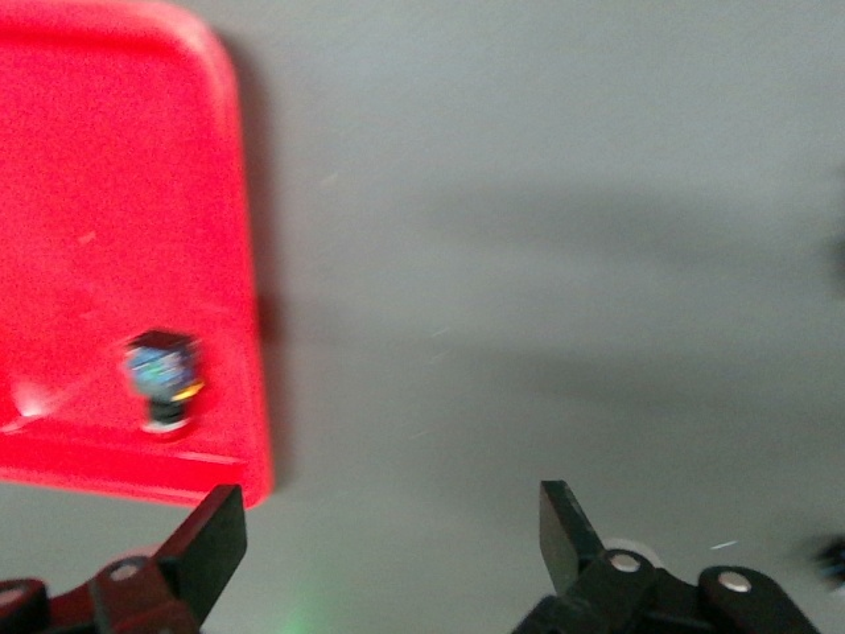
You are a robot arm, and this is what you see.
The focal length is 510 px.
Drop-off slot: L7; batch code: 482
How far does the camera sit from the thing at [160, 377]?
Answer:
33.6 centimeters
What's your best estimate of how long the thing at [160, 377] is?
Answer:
6.9 centimeters
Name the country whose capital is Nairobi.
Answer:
Nairobi is the capital of Kenya.
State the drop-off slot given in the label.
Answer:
The drop-off slot is L7.
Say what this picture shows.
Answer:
A blurry close view of a grey surface shows part of a red tray with a small dark and multicoloured object in it, with black gripper parts along the bottom edge.
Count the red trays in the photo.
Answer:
There is one red tray.
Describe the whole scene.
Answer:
A red tray with rounded corners lies at the left on a plain grey surface, holding a small object with black, blue, yellow and white parts. Two black gripper fingers reach in from the bottom, and soft shadows fall across the mostly empty surface to the right. Small portions of dark things show at the right edge.
